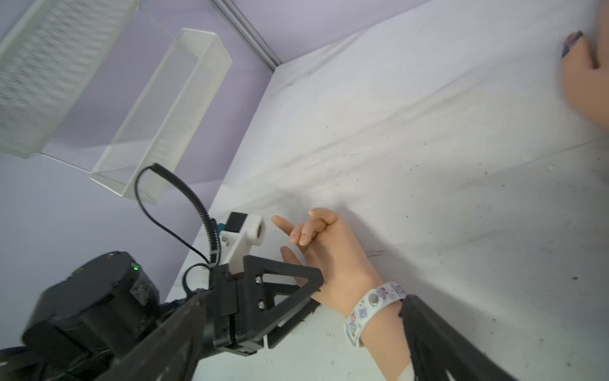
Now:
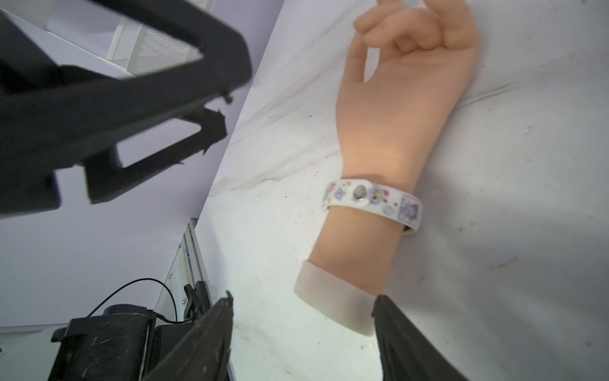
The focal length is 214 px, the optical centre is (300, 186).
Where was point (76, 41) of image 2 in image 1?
[64, 155]
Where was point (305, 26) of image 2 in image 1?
[270, 152]
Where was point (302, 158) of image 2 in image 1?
hidden
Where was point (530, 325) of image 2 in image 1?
out of view
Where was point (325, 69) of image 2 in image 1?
[285, 197]
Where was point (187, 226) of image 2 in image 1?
hidden
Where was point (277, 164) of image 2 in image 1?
hidden
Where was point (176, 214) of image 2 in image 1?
hidden
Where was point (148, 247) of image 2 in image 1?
hidden
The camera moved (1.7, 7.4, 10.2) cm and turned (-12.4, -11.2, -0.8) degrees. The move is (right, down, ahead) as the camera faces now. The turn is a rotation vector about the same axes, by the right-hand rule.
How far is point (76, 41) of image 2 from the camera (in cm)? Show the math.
Match in image 1: (64, 155)
Lens distortion: small, but non-square pixels can throw off triangulation
Depth ≈ 35.7 cm
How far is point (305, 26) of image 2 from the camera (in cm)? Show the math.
Match in image 1: (270, 152)
Lens distortion: small, but non-square pixels can throw off triangulation
Depth ≈ 35.2 cm
